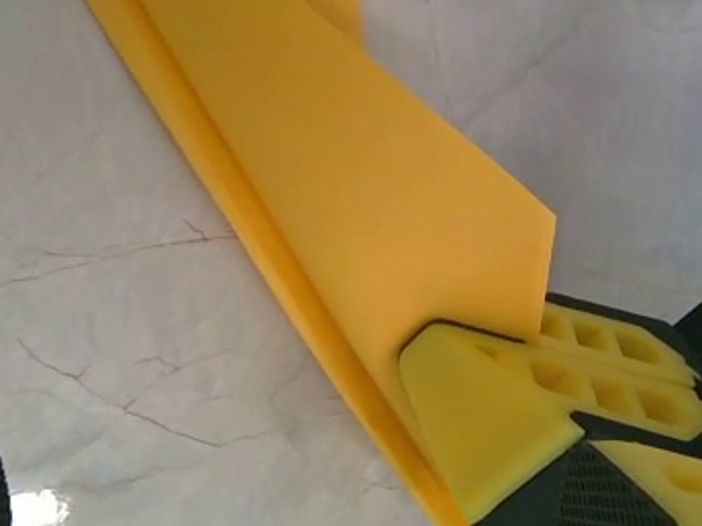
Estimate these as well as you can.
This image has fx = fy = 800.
d_depth(the surface at (456, 76), the surface at (119, 127)): 7.6 cm.
farther from lens, the surface at (543, 266) or the surface at (62, 270): The surface at (543, 266).
the folded paper at (329, 182) → the surface at (543, 266) length: 4.9 cm.
excess range of the surface at (592, 139) relative to the folded paper at (329, 182): 13.2 cm.
the surface at (441, 339) camera depth: 18.1 cm.
the surface at (294, 243) z distance from camera: 17.6 cm.
the surface at (119, 127) / the surface at (456, 76) distance: 11.0 cm.
